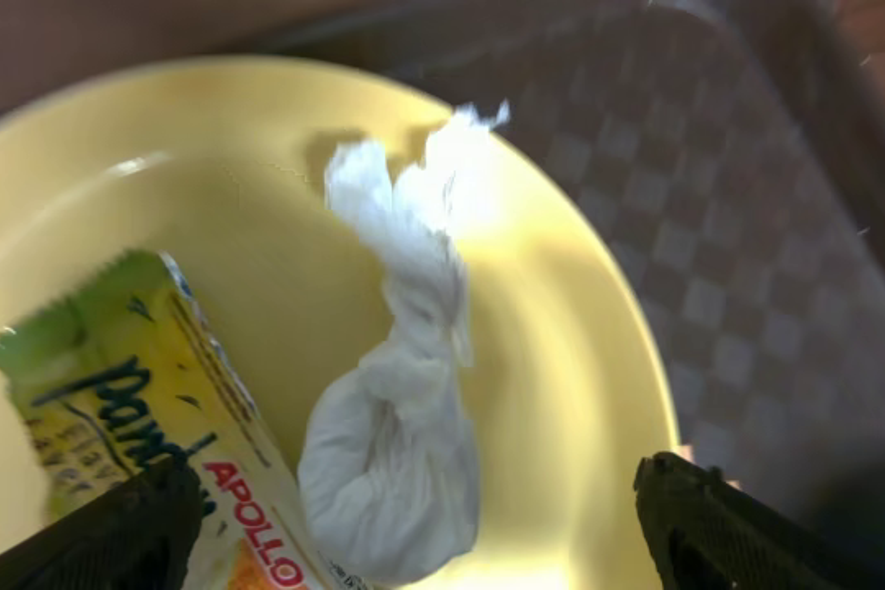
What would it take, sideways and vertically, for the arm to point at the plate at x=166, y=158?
Left by 2.3 inches / up by 1.8 inches
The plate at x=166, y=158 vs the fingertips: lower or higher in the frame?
Higher
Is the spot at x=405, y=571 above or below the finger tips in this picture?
Below
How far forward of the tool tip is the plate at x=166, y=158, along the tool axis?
2.2 inches
